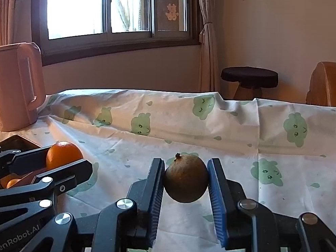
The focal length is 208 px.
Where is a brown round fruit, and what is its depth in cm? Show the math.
Location: (186, 177)
Edges: (168, 166), (206, 190)
Apparent size = sqrt((206 - 168)^2 + (190 - 166)^2) = 45 px
Actual size: about 2.4 cm
Distance = focal length * actual size / apparent size = 208 * 2.4 / 45 = 11.1 cm
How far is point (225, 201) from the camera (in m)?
0.08
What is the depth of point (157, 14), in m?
1.79
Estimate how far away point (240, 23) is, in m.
2.28
